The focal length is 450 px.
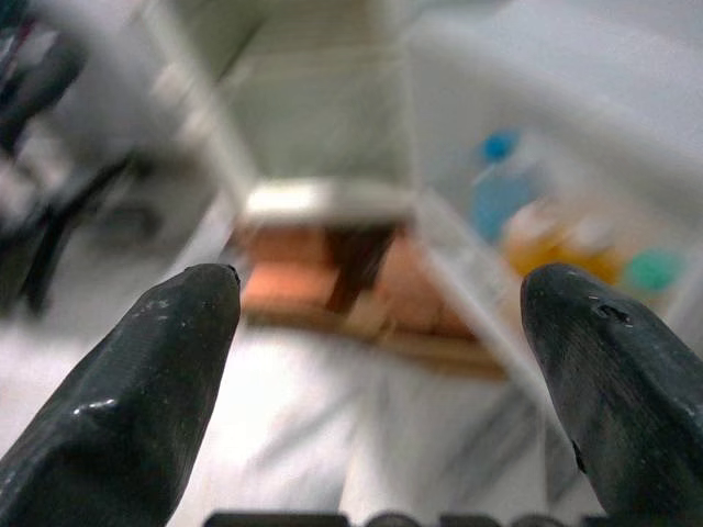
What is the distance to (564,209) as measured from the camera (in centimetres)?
39.8

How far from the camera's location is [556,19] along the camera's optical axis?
31.8cm

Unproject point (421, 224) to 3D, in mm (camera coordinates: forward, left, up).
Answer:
(593, -90, 48)

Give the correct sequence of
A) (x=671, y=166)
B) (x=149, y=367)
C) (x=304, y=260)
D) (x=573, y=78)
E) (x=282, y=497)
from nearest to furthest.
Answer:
(x=149, y=367), (x=671, y=166), (x=573, y=78), (x=282, y=497), (x=304, y=260)

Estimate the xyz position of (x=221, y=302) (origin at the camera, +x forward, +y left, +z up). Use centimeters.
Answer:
(8.7, 2.6, -0.8)

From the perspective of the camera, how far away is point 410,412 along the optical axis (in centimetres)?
80.7

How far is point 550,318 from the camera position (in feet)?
0.29

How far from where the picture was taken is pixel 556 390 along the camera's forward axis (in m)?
0.09

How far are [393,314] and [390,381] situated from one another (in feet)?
0.43

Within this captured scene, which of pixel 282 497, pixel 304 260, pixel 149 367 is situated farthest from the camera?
pixel 304 260

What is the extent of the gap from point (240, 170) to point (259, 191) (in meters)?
0.07

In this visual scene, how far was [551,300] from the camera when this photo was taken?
0.09m

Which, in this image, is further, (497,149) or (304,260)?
(304,260)

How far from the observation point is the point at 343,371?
2.855 ft

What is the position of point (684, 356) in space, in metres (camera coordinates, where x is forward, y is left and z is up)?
(0.065, -0.048, -0.014)

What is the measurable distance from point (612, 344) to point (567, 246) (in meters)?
0.35

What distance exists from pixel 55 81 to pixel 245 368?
0.77 meters

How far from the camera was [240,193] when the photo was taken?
2.762 feet

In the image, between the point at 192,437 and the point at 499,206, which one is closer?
the point at 192,437

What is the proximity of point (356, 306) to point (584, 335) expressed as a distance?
0.87 m

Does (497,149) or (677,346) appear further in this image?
(497,149)

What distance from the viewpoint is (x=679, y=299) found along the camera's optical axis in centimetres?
26.7

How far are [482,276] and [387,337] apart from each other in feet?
1.26
